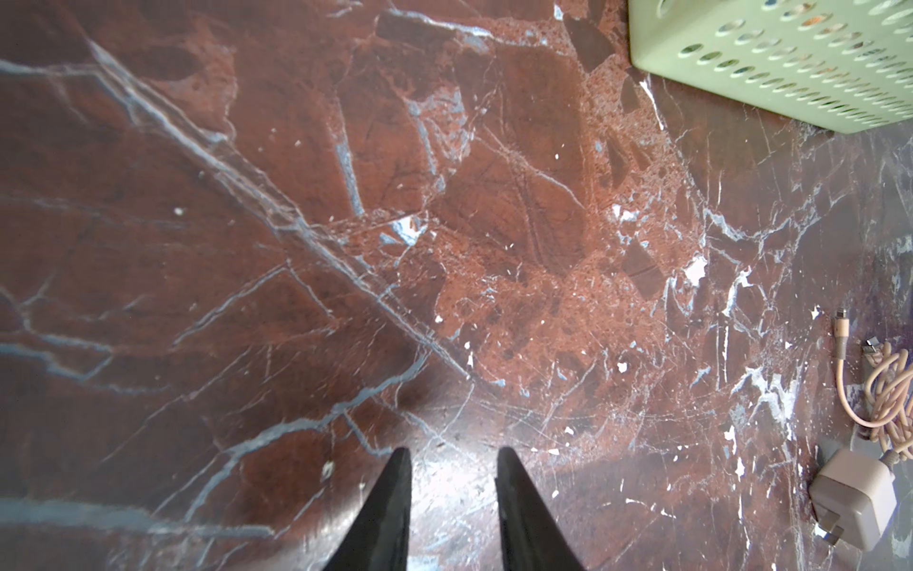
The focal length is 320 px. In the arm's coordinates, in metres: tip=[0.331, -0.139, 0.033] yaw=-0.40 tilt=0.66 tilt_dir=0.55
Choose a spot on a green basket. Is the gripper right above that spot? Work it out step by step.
Green basket: at (816, 62)
Where the gripper would land: (423, 437)
Gap right in the image ≈ 0.194 m
Gap up in the image ≈ 0.159 m
Image right, in the arm's axes = (cos(yaw), sin(yaw)) = (cos(-0.40), sin(-0.40)) = (0.921, -0.389)
Image up, in the arm's axes = (-sin(yaw), cos(yaw)) = (0.389, 0.921)
Move = gap right × image right + gap up × image up = 0.194 × (0.921, -0.389) + 0.159 × (0.389, 0.921) = (0.241, 0.071) m
New position = tip + move = (0.331, -0.139) + (0.241, 0.071) = (0.572, -0.068) m
Distance to move = √(0.241² + 0.071²) = 0.251 m
Lined up (within 0.02 m)? 0.251 ≥ 0.02, so no
